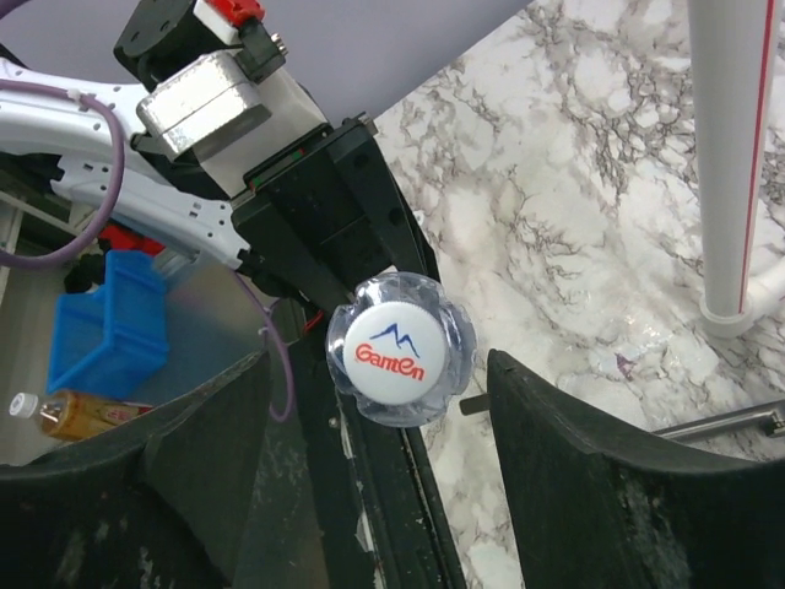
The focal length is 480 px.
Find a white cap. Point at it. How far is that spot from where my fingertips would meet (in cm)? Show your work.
Where the fingertips would meet: pixel (377, 361), depth ≈ 14.9 cm
White cap: pixel (396, 342), depth ≈ 14.4 cm
Forward = object depth − fingertip depth = 14.4 − 14.9 = -0.5 cm
Right of the fingertips ≈ 0.6 cm
Down from the fingertips ≈ -0.6 cm
Distance = √(forward² + right² + down²) = √((-0.5)² + 0.6² + (-0.6)²) = 1.0 cm
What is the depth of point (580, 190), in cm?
51.8
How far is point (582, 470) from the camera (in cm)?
7.3
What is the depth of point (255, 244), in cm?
22.4
